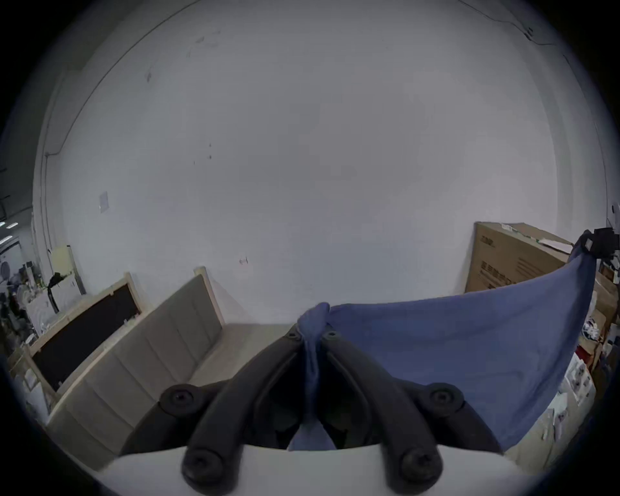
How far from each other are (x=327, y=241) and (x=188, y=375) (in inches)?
35.99

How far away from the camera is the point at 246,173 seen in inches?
29.73

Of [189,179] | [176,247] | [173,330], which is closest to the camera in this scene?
[173,330]

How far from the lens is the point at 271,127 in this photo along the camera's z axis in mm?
680

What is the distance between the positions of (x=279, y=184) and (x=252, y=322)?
79.2 centimetres

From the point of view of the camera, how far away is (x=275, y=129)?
2.243 feet

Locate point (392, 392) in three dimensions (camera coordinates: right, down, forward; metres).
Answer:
(0.028, 0.049, 0.046)

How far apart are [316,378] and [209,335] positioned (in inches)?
39.41

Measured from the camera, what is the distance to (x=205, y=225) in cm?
84.9

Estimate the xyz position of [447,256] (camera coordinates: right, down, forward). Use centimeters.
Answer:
(71.5, 3.9, 78.4)

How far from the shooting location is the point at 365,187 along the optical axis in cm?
73.2

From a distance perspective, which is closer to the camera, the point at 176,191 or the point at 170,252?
the point at 176,191

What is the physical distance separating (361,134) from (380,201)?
0.30 m

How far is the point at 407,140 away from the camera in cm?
64.1

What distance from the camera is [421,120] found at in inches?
23.41

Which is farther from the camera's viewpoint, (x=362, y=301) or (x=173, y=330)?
(x=362, y=301)

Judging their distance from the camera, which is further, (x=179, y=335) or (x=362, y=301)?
(x=362, y=301)

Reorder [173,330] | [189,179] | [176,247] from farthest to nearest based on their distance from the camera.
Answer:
[176,247], [189,179], [173,330]

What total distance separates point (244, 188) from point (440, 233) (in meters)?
0.96

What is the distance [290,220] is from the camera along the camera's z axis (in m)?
0.81

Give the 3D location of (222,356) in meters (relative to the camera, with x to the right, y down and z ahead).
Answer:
(-0.440, 0.534, 0.749)

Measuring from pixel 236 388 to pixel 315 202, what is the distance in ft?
2.51

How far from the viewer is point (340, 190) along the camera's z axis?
0.75 m
